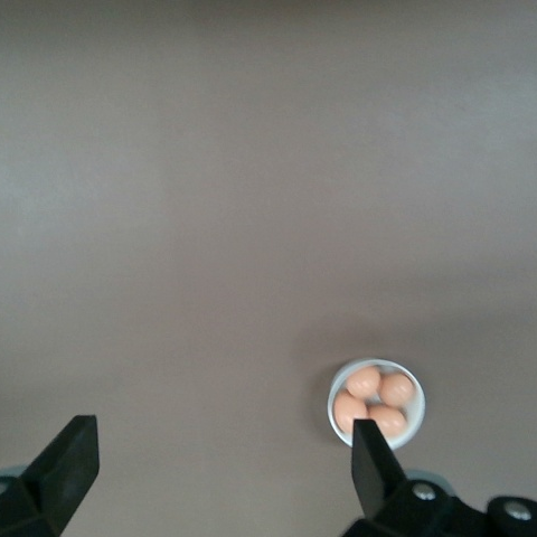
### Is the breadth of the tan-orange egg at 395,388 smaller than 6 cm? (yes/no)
Yes

